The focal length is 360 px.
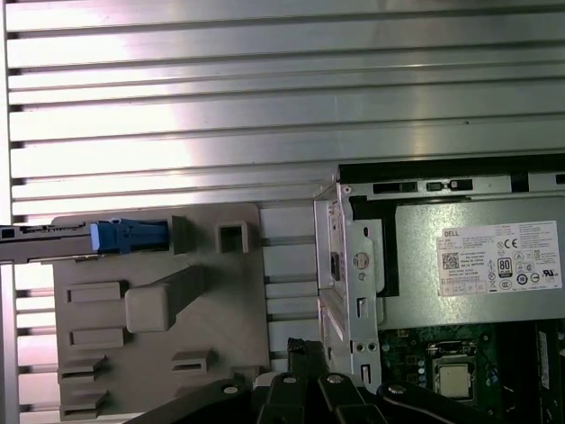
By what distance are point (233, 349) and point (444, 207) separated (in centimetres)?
25.6

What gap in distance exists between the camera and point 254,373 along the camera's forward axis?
36.1 cm

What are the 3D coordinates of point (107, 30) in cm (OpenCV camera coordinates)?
(-19.1, -19.8, 38.6)

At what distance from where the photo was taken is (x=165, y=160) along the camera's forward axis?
1.249 feet

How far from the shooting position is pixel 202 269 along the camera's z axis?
370 millimetres

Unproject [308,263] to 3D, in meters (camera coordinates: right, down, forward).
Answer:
(0.027, 0.054, 0.376)

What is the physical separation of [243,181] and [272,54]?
0.465ft

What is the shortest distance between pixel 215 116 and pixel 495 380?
1.295 feet

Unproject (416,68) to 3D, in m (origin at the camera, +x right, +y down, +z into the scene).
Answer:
(0.146, -0.156, 0.386)

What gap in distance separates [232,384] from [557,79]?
466 millimetres

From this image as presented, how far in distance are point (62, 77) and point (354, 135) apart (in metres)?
0.322

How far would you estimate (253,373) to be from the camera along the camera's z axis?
36.1 centimetres

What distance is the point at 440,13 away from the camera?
1.283 ft

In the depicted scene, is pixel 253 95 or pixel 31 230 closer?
pixel 31 230

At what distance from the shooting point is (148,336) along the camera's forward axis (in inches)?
14.39

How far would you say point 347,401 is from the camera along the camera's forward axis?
9.9cm

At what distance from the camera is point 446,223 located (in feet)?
0.718

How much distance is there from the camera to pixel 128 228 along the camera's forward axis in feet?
0.831

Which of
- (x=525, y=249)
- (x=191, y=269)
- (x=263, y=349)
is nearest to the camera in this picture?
(x=525, y=249)

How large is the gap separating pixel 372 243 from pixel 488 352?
0.810 feet

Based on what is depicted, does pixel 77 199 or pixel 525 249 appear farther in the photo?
pixel 77 199

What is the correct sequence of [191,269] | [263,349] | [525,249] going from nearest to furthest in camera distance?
[525,249] < [191,269] < [263,349]
